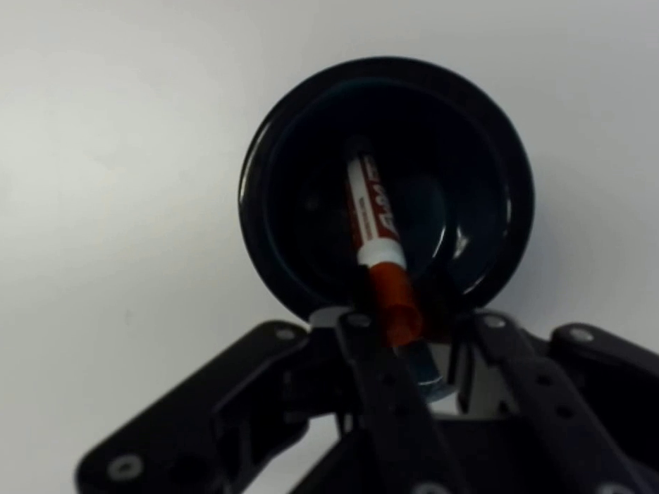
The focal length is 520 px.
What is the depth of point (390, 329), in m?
0.154
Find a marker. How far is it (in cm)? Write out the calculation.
Pixel: (371, 212)
Edges: (357, 258), (400, 245)
Span in the image = √((400 − 357)² + (258 − 245)²) = 45 px
Actual span ≈ 1.6 cm
Distance from the camera = focal length × actual span ÷ span in the image = 520 × 1.6 ÷ 45 = 18.5 cm
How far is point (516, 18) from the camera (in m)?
0.271
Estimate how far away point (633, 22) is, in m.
0.268
